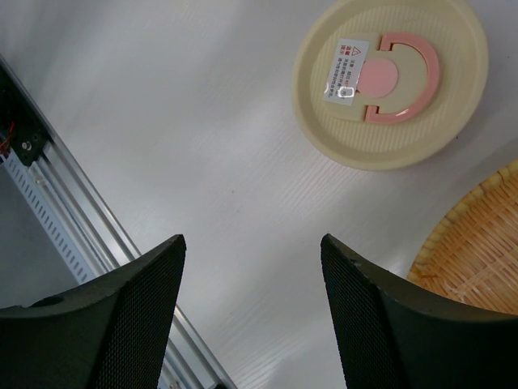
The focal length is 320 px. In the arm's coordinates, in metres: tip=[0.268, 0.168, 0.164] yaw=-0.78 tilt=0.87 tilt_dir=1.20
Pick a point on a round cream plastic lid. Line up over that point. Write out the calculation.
Round cream plastic lid: at (373, 130)
Where the gripper would land: (324, 206)
Offset right in the image ≈ 0.046 m
Offset up in the image ≈ 0.059 m
Image right, in the arm's axes = (cos(yaw), sin(yaw)) = (cos(-0.78), sin(-0.78)) = (0.711, -0.703)
Image up, in the arm's axes = (-sin(yaw), cos(yaw)) = (0.703, 0.711)
Move = offset right · image right + offset up · image up = 0.046 · (0.711, -0.703) + 0.059 · (0.703, 0.711) = (0.074, 0.010) m
Goal = tip + move = (0.268, 0.168) + (0.074, 0.010) = (0.342, 0.178) m
Length of the move = √(0.074² + 0.010²) = 0.075 m
Lined up before the move (within 0.02 m)? 0.075 ≥ 0.02, so no
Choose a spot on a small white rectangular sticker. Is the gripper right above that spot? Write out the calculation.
Small white rectangular sticker: at (351, 52)
Where the gripper would land: (324, 206)
Offset right in the image ≈ 0.032 m
Offset up in the image ≈ 0.107 m
Image right, in the arm's axes = (cos(yaw), sin(yaw)) = (cos(-0.78), sin(-0.78)) = (0.711, -0.703)
Image up, in the arm's axes = (-sin(yaw), cos(yaw)) = (0.703, 0.711)
Move = offset right · image right + offset up · image up = 0.032 · (0.711, -0.703) + 0.107 · (0.703, 0.711) = (0.098, 0.054) m
Goal = tip + move = (0.268, 0.168) + (0.098, 0.054) = (0.366, 0.222) m
Length of the move = √(0.098² + 0.054²) = 0.112 m
Lined up (within 0.02 m)? 0.112 ≥ 0.02, so no
